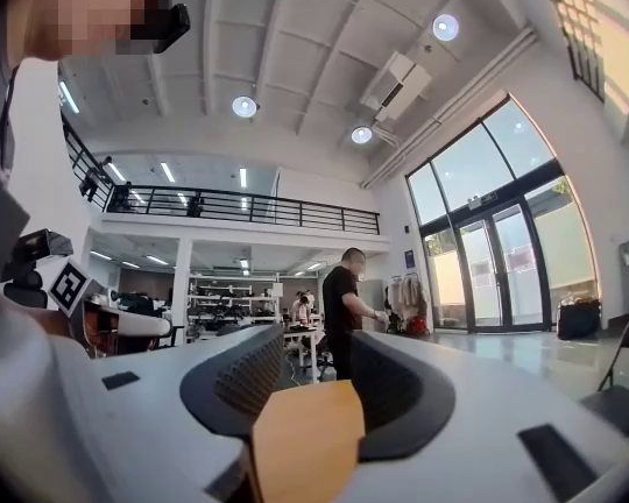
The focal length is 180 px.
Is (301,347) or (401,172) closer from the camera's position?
(301,347)

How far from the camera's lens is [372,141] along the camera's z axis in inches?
188.39

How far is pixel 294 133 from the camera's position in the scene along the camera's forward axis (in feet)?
15.264

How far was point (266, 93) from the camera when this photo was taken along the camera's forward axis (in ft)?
11.479

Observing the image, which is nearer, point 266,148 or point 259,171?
point 266,148

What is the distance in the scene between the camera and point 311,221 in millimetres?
4444

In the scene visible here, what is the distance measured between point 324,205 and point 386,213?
192.4 cm

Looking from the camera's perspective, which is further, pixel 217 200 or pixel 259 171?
pixel 259 171

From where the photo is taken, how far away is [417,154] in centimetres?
400.4

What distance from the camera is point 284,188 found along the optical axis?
15.139ft

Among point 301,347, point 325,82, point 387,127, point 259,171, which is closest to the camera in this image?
point 301,347

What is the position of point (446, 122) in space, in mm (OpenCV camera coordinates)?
(3017, -2930, 2863)

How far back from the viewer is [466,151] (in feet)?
9.150

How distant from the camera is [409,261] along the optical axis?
412.7 centimetres

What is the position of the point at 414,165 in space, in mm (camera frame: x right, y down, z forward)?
(2750, -2359, 4161)

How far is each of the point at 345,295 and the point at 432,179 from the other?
4.314 meters

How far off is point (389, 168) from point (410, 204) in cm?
122.3

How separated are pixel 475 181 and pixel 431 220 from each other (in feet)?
4.609

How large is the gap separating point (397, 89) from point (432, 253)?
3.626 metres

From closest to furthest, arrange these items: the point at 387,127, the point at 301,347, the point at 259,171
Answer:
the point at 301,347 < the point at 387,127 < the point at 259,171

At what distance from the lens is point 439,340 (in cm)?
284.6

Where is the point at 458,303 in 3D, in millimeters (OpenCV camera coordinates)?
(3088, 1151, 3094)

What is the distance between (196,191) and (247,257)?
241.0cm
